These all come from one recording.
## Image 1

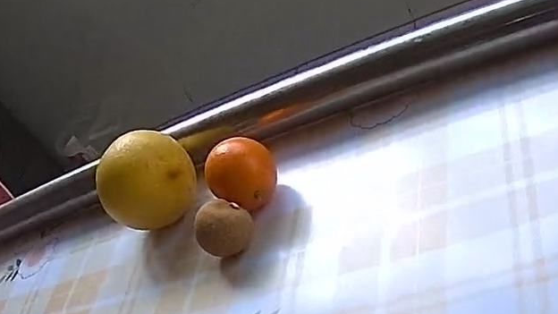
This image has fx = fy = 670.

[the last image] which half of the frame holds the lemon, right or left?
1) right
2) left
2
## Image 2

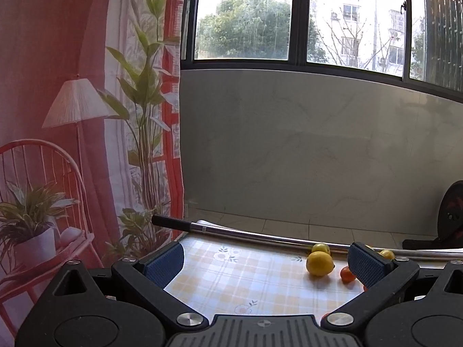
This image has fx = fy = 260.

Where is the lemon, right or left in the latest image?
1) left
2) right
2
